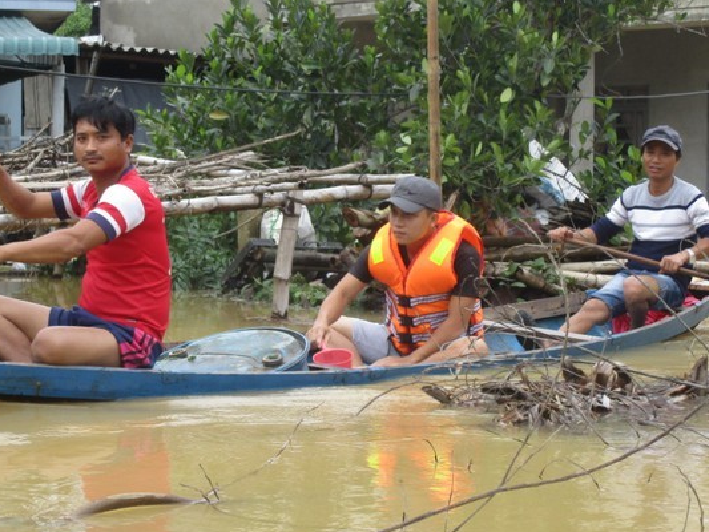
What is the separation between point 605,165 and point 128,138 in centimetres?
700

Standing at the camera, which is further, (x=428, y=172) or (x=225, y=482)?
(x=428, y=172)

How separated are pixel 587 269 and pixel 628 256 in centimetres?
438

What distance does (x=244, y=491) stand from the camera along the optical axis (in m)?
5.20

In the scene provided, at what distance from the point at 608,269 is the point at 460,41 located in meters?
2.68

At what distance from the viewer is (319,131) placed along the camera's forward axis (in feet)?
45.3

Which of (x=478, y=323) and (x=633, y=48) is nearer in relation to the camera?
(x=478, y=323)

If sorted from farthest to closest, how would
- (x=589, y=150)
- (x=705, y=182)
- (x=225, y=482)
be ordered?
(x=705, y=182) → (x=589, y=150) → (x=225, y=482)

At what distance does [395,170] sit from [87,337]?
6086mm

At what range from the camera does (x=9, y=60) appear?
1604cm

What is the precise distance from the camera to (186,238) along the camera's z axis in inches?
551

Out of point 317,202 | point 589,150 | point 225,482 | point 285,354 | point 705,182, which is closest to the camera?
point 225,482

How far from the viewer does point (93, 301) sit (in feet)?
22.4

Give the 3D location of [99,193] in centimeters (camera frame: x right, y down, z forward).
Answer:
(-124, -35, 680)

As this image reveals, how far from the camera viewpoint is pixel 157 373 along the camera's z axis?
696 cm

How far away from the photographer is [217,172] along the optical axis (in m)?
11.6

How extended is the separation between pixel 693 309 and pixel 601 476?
12.6ft

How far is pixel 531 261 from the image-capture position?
39.5ft

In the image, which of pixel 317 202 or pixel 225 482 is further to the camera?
pixel 317 202

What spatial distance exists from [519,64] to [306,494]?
7.89 metres

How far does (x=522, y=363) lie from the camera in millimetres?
6247

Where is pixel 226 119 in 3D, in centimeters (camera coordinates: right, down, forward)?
(-124, -142, 1358)

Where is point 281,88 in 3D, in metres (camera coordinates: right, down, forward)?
(-0.72, -1.74, 13.78)
